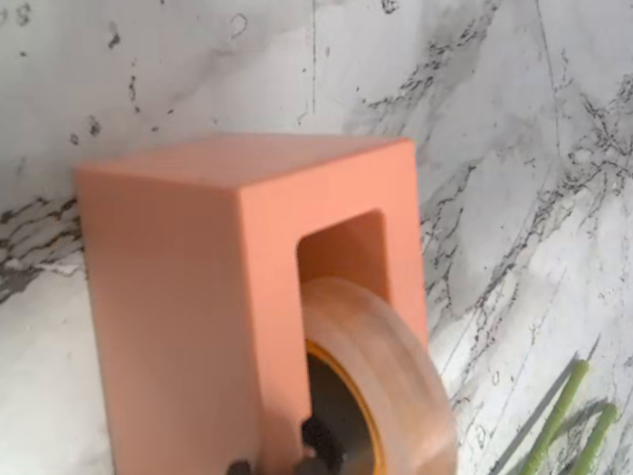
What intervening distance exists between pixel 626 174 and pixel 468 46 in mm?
178

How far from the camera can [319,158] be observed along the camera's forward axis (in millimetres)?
98

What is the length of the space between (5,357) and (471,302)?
17.4cm

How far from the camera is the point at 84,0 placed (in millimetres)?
115

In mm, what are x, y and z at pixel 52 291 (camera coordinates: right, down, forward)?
(-54, 10, 121)

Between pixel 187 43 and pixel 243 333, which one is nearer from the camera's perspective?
pixel 243 333

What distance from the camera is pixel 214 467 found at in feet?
0.348

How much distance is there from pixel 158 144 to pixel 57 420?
2.27 inches

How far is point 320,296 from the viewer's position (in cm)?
10.8

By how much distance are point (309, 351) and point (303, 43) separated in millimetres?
87

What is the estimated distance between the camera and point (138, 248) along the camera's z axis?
0.353 ft

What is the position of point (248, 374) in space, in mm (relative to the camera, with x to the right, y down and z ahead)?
(-10, 18, 93)

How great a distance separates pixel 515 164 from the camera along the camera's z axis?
258 millimetres

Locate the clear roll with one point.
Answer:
(386,392)

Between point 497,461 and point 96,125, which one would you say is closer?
point 96,125

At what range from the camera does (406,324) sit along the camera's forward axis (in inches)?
4.26

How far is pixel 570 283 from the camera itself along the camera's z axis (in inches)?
12.34

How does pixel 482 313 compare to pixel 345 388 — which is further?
pixel 482 313
